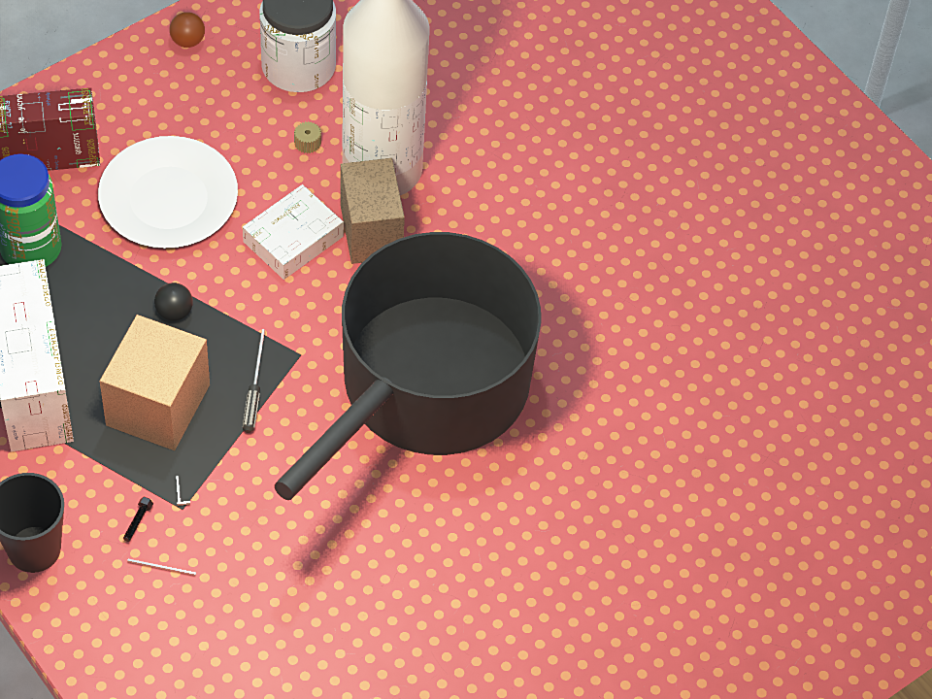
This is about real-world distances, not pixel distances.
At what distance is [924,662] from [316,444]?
630mm

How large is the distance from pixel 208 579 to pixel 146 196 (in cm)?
46.8

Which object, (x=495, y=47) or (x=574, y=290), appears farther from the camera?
(x=495, y=47)

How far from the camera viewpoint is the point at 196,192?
8.939ft

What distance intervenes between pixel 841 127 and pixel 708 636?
0.66 metres

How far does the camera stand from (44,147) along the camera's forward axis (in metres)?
2.70

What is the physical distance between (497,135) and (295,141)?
0.22 meters

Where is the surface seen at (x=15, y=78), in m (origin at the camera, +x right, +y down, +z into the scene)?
(-0.677, -0.407, 3.786)

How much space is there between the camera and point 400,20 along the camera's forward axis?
8.281ft

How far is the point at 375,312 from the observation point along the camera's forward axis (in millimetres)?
2640

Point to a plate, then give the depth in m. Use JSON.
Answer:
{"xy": [168, 191], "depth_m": 2.724}

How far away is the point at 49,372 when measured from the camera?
8.130ft

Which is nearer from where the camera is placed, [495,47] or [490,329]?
[490,329]

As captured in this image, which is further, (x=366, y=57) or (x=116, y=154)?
(x=116, y=154)

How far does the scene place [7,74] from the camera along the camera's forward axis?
3.79 metres

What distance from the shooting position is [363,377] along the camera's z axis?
2503 millimetres

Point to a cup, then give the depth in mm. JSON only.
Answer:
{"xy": [31, 520], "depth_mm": 2486}

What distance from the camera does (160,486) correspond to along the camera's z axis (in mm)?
2529

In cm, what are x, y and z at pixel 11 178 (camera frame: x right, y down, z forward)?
(-46.3, -17.4, 256.9)
